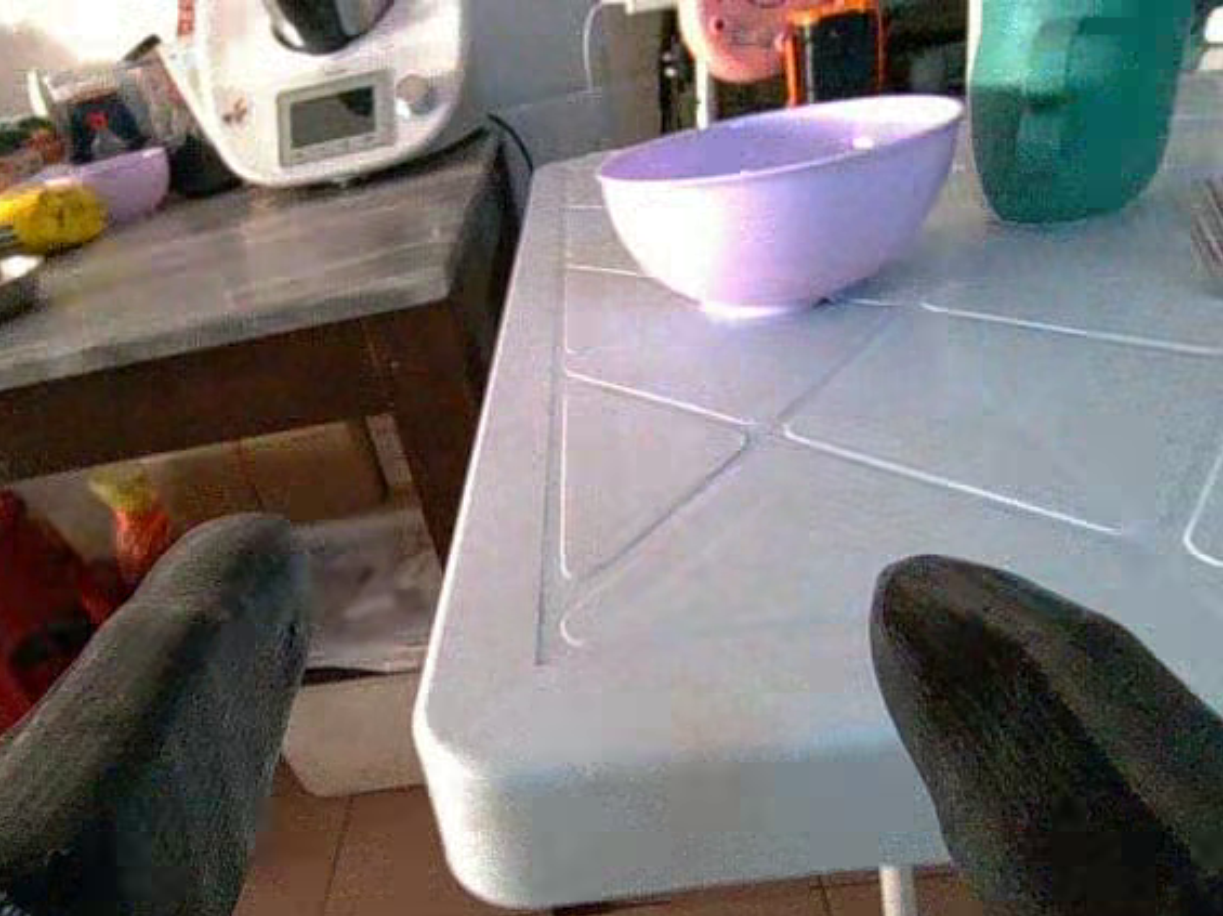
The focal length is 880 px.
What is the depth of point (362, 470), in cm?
115.1
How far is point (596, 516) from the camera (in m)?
0.24
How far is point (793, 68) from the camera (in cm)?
67.5
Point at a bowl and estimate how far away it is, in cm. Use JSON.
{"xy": [756, 215], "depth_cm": 30.5}
